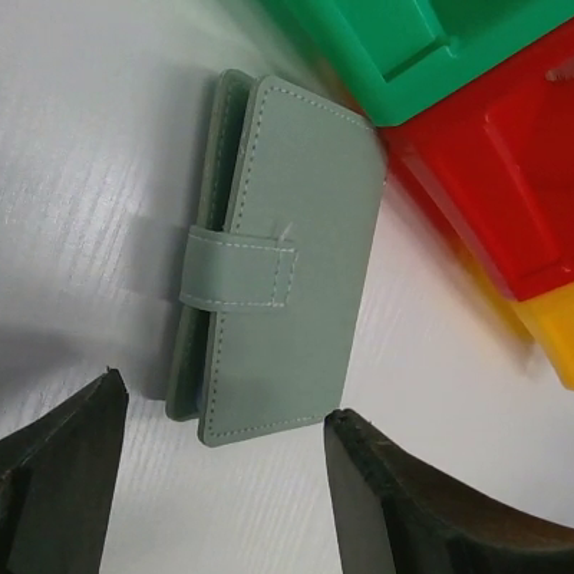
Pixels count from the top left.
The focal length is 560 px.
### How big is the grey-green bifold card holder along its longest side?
Best guess, 10.4 cm.

